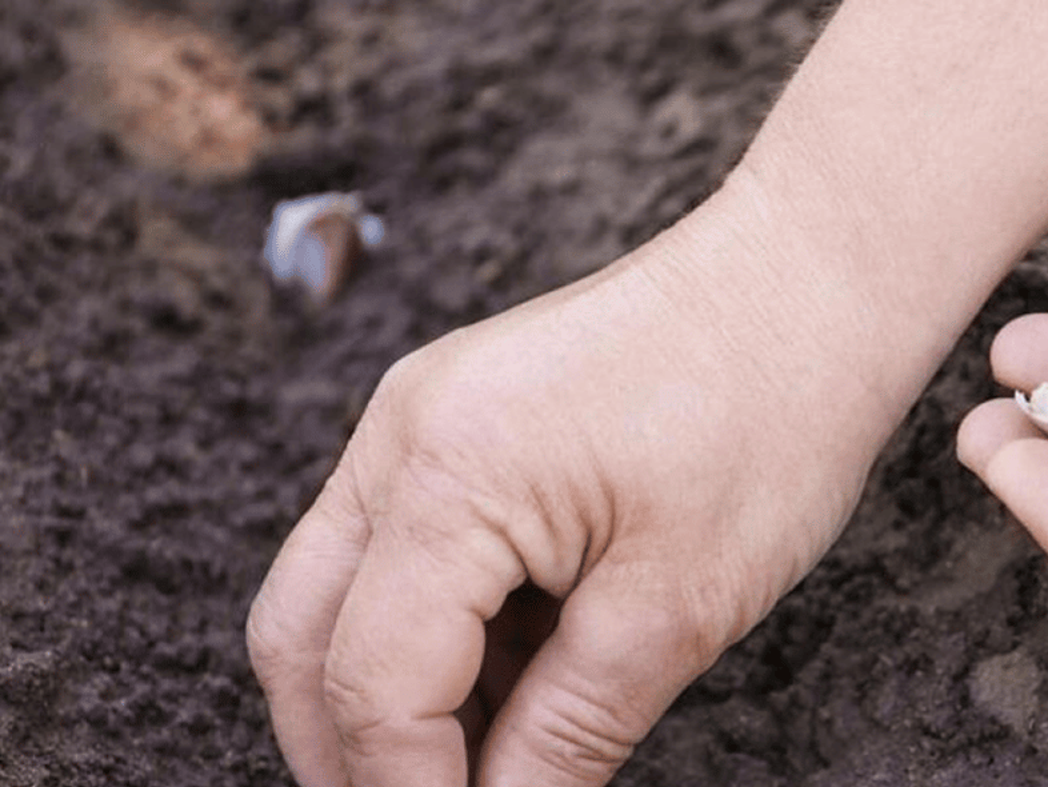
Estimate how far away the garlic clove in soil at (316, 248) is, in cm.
79.4
